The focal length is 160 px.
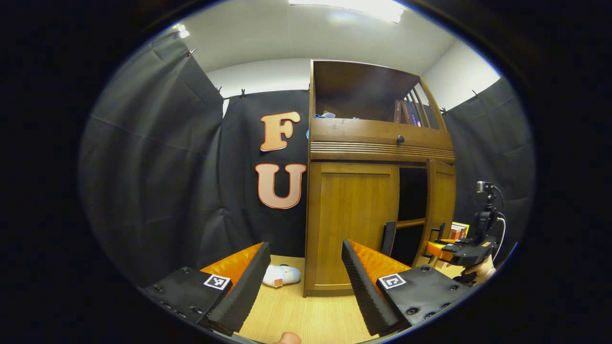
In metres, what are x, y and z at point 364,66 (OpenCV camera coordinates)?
(0.304, -0.633, 0.554)

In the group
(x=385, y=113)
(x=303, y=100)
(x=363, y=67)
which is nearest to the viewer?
(x=363, y=67)

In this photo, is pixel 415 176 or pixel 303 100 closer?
pixel 415 176

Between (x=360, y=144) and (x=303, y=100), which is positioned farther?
(x=303, y=100)

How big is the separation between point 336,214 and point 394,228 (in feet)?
0.624

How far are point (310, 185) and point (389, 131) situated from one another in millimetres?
329

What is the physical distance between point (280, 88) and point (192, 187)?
3.951 ft

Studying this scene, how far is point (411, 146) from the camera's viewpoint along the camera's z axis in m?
0.411

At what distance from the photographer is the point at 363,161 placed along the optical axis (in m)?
0.426

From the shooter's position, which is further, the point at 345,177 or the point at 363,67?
the point at 363,67

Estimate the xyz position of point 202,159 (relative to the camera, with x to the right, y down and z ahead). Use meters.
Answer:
(-0.626, -0.100, 0.780)

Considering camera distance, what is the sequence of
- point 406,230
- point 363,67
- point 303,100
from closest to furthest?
1. point 406,230
2. point 363,67
3. point 303,100

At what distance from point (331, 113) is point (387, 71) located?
1.569 feet

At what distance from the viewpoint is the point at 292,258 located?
0.920 metres

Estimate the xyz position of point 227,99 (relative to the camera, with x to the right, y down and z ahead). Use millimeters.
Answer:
(-719, -785, 1126)

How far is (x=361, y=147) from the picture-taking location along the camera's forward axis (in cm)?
42.8

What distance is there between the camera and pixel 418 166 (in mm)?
409

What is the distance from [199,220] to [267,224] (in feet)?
1.547

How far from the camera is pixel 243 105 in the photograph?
109.2 cm

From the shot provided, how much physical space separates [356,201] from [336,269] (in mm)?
265

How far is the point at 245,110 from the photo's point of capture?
1.078 m

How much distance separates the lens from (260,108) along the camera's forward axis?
1.074 m

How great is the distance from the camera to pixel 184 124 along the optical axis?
0.602 m
